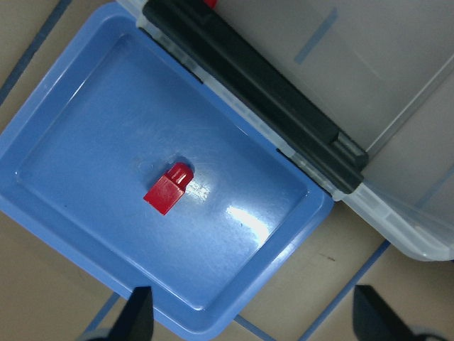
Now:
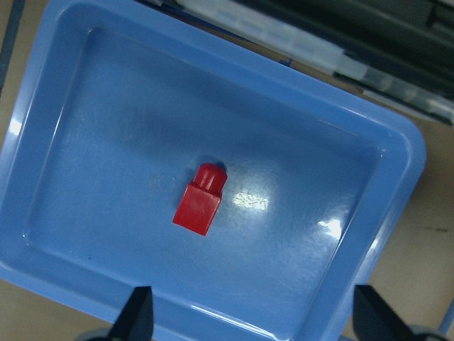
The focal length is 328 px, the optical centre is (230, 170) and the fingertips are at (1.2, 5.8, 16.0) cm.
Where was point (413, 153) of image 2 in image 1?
[325, 201]
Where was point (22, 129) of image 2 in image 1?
[51, 86]
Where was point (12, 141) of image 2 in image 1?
[40, 92]
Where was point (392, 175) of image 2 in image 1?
[308, 211]
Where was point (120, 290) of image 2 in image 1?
[83, 237]
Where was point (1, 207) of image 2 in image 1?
[9, 146]
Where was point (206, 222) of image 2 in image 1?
[168, 205]
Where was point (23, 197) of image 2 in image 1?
[28, 143]
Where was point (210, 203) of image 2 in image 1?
[175, 192]
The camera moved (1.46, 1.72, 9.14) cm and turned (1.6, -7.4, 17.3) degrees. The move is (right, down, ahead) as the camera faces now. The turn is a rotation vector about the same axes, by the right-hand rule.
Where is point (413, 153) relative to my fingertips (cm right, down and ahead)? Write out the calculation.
In image 1: (325, 201)
Lens distortion: small
Corrected for the turn = (325, 201) rotated by (-1.6, 7.4, -17.3) degrees = (379, 174)
Disparity in x = 379 - 413 = -34 px
Pixels from centre = 379 - 230 = 149 px
Depth = (focal length × move right - pixels from centre × move ahead) / disparity = (328 × 1.46 - 149 × 9.14) / (-34) = (478.88 - 1361.86) / (-34) = -882.98 / (-34) = 26.0 cm
Right of the camera = (x - centre x) × depth / focal length = (413 - 230) × 26.0 / 328 = 14.5 cm
Down from the camera = (y - centre y) × depth / focal length = (153 - 170) × 26.0 / 328 = -1.3 cm
From the fingertips = (right, down, depth) - fingertips = (14.5, -1.3, 26.0) - (1.2, 5.8, 16.0) = (13.3, -7.1, 10.0) cm
Would closing now pinch that exact spot? no
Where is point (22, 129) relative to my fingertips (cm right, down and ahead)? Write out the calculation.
In image 1: (51, 86)
Lens distortion: small
Corrected for the turn = (51, 86) rotated by (-1.6, 7.4, -17.3) degrees = (89, 147)
Disparity in x = 89 - 22 = 67 px
Pixels from centre = 89 - 230 = -141 px
Depth = (focal length × move right - pixels from centre × move ahead) / disparity = (328 × 1.46 - (-141) × 9.14) / 67 = (478.88 - (-1288.74)) / 67 = 1767.62 / 67 = 26.4 cm
Right of the camera = (x - centre x) × depth / focal length = (22 - 230) × 26.4 / 328 = -16.7 cm
Down from the camera = (y - centre y) × depth / focal length = (129 - 170) × 26.4 / 328 = -3.3 cm
From the fingertips = (right, down, depth) - fingertips = (-16.7, -3.3, 26.4) - (1.2, 5.8, 16.0) = (-17.9, -9.1, 10.4) cm
Would closing now pinch that exact spot? no
